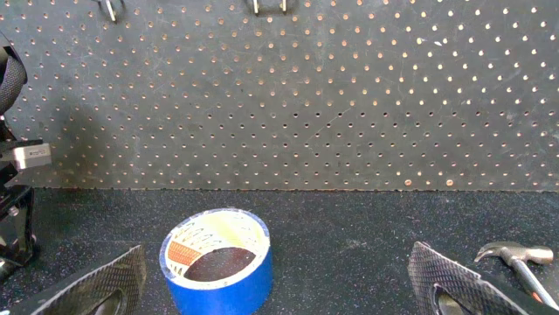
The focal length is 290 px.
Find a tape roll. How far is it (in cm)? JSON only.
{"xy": [216, 249], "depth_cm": 29.8}
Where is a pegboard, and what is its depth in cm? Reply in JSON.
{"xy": [352, 94], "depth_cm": 31.6}
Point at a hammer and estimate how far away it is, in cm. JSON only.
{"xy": [513, 253], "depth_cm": 26.0}
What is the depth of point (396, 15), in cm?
27.8
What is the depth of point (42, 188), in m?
0.411
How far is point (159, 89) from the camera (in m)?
0.334
